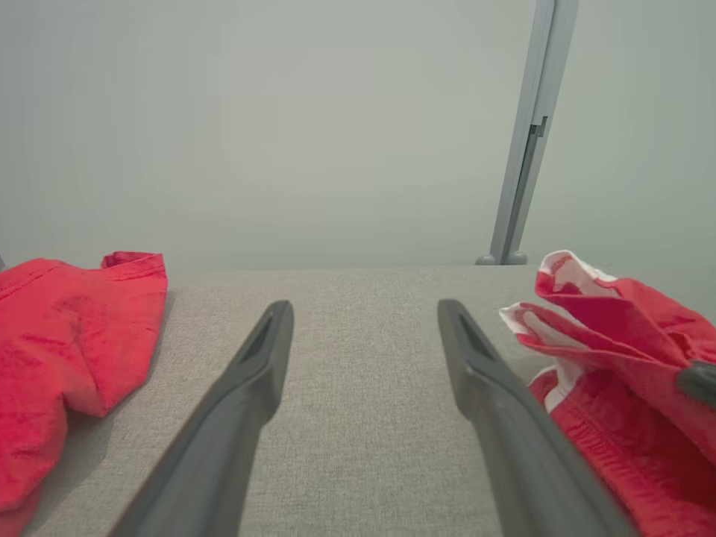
<question>Find the distance between the spot at pixel 449,321 and the camera. Round it.</question>
<answer>About 9 centimeters.</answer>
<question>Tell me the distance from the viewpoint to the spot at pixel 236,294. Round it.</question>
<answer>About 38 centimeters.</answer>
<question>Distance from camera to the spot at pixel 602,262: does it exceed 54 centimeters?</question>
<answer>Yes.</answer>
<question>Need depth of the spot at pixel 471,286 from the camera. Round it.</question>
<answer>About 39 centimeters.</answer>
